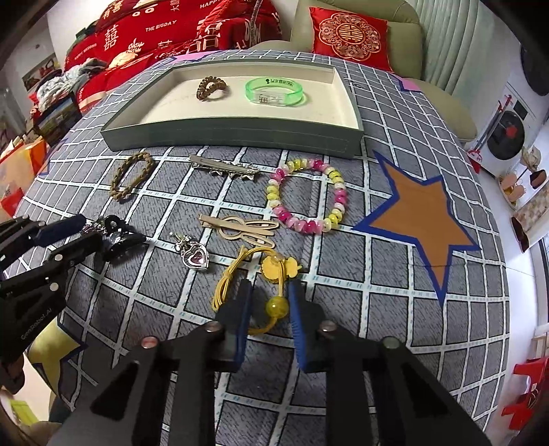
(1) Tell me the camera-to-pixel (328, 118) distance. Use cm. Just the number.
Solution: 21.8
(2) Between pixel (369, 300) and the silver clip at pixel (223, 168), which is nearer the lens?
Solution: pixel (369, 300)
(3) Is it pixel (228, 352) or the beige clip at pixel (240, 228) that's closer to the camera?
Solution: pixel (228, 352)
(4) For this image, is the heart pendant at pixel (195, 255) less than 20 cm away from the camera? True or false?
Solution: true
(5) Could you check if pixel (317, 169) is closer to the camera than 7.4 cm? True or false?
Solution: false
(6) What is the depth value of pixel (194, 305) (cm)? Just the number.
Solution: 12.3
